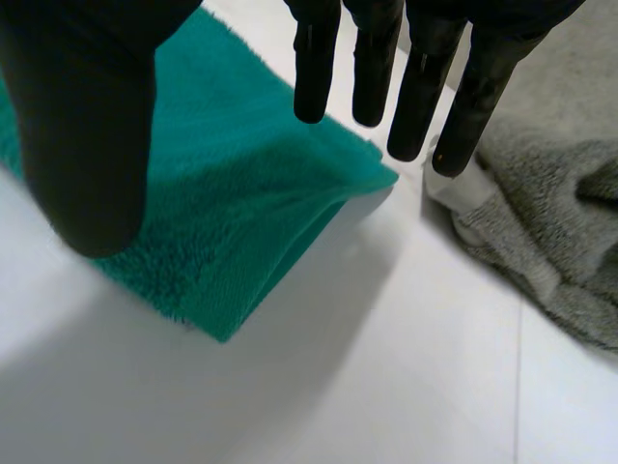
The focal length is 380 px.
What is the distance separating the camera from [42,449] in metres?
0.09

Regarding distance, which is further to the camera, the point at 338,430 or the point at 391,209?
the point at 391,209

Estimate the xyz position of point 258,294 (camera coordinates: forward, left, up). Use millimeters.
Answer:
(147, 18, -25)

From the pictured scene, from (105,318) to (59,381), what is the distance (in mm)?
21

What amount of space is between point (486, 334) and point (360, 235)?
85 mm

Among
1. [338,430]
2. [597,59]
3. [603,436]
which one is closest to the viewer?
[338,430]

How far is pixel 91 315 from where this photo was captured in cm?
11.4

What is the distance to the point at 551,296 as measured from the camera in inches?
9.16

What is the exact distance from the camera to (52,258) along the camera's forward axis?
0.12 m

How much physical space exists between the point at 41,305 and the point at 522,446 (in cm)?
19.1

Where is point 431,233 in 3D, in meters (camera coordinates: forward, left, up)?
(0.242, -0.080, -0.003)

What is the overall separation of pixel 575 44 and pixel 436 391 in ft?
1.84

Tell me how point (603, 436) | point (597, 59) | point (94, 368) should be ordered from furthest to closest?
point (597, 59)
point (603, 436)
point (94, 368)

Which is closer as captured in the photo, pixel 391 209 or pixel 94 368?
pixel 94 368

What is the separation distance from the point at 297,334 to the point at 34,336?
8.4 cm

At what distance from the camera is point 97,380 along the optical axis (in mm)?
104

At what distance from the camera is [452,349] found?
7.12 inches

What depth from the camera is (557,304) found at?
9.15 inches

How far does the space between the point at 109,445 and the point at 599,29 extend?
2.172ft

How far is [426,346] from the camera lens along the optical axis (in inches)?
6.85

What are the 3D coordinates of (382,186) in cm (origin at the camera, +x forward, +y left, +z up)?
(24.6, -5.0, 2.8)

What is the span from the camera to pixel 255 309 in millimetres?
144

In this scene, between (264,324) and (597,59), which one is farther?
(597,59)
